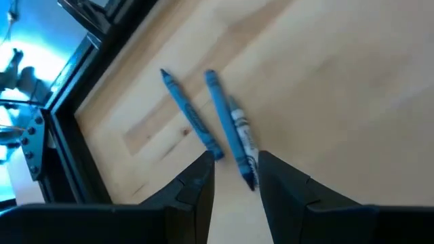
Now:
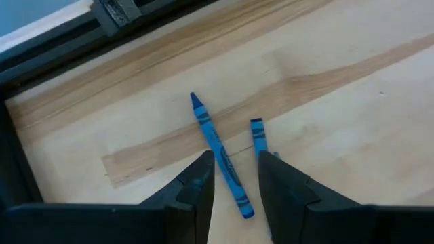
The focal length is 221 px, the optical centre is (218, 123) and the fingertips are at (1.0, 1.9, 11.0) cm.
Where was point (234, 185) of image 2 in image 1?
[202, 133]
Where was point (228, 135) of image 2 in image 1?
[194, 94]
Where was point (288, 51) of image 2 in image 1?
[225, 3]
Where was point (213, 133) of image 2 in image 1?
[181, 96]
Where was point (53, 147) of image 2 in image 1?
[98, 136]
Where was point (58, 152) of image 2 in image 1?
[101, 139]
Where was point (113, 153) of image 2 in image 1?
[127, 131]
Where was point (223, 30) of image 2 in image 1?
[176, 7]
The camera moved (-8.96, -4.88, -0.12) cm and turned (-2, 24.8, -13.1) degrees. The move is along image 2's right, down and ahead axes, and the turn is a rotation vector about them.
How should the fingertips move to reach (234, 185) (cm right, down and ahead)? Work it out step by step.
Match in image 1: (202, 133)
Lens distortion: small
Corrected for the turn = (202, 133) rotated by (2, -24.8, 13.1) degrees = (95, 110)
Parallax in x = 95 - 234 = -139 px
Pixels from centre = 95 - 218 = -123 px
Depth = (focal length × move right - pixels from centre × move ahead) / parallax = (221 × (-8.96) - (-123) × (-0.12)) / (-139) = (-1980.16 - 14.76) / (-139) = -1994.92 / (-139) = 14.4 cm
Right of the camera = (x - centre x) × depth / focal length = (234 - 218) × 14.4 / 221 = 1.0 cm
Down from the camera = (y - centre y) × depth / focal length = (185 - 123) × 14.4 / 221 = 4.0 cm
From the fingertips = (right, down, depth) - fingertips = (1.0, 4.0, 14.4) - (1.0, 1.9, 11.0) = (0.0, 2.1, 3.4) cm
If I closed now, would that point be between the fingertips? no
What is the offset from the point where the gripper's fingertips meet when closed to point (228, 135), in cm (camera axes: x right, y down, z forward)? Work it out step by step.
Match in image 1: (194, 94)
Lens distortion: small
Corrected for the turn = (194, 94) rotated by (2, -24.8, 13.1) degrees = (96, 63)
Parallax in x = 96 - 228 = -132 px
Pixels from centre = 96 - 218 = -122 px
Depth = (focal length × move right - pixels from centre × move ahead) / parallax = (221 × (-8.96) - (-122) × (-0.12)) / (-132) = (-1980.16 - 14.64) / (-132) = -1994.8 / (-132) = 15.1 cm
Right of the camera = (x - centre x) × depth / focal length = (228 - 218) × 15.1 / 221 = 0.7 cm
Down from the camera = (y - centre y) × depth / focal length = (135 - 123) × 15.1 / 221 = 0.8 cm
From the fingertips = (right, down, depth) - fingertips = (0.7, 0.8, 15.1) - (1.0, 1.9, 11.0) = (-0.3, -1.1, 4.1) cm
If I closed now, would that point be between the fingertips? no
